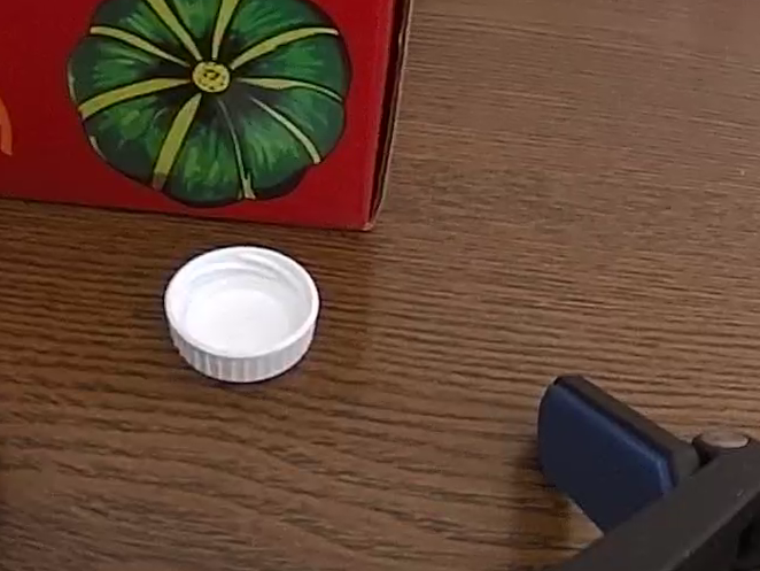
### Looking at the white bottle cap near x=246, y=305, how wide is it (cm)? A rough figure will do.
3 cm or so.

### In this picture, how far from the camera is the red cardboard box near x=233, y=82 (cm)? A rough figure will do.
It's 18 cm away.

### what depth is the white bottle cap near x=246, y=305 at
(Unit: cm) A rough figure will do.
I'd estimate 17 cm.

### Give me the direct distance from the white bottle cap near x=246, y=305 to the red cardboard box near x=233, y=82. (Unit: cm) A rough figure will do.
roughly 5 cm

